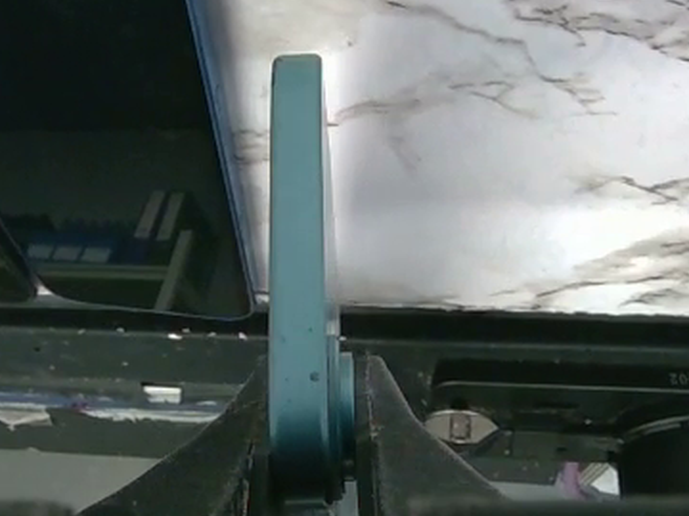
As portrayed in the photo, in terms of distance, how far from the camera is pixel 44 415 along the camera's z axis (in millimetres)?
349

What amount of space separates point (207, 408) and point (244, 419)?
0.228 m

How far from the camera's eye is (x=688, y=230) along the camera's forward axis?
0.650 ft

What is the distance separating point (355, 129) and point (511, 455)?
0.648 ft

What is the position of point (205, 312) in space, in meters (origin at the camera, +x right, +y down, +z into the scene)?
(-0.045, 0.018, 0.246)

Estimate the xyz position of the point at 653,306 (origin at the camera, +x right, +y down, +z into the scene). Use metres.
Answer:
(0.095, 0.015, 0.229)

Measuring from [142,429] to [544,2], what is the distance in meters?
0.277

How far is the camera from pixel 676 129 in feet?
0.556

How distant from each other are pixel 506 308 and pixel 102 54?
14.2 centimetres

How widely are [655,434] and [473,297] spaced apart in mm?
88

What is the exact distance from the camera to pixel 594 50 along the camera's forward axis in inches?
6.09

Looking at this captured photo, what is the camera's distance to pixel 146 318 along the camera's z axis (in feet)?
0.903

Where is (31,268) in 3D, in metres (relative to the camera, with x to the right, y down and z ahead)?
(-0.098, 0.003, 0.237)

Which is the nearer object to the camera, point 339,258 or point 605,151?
point 605,151

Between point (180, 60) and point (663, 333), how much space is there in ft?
0.581

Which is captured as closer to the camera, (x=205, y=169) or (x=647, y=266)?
(x=205, y=169)

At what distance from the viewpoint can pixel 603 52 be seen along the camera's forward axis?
0.507 feet

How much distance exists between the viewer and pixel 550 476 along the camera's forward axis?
340 millimetres

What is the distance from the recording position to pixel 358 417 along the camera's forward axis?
0.107 metres

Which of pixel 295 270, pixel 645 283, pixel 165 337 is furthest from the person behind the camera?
pixel 165 337

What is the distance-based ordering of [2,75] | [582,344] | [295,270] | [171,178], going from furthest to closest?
[582,344] > [171,178] > [2,75] > [295,270]

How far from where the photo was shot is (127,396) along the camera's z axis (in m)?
0.327

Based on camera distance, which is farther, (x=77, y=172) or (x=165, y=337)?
(x=165, y=337)
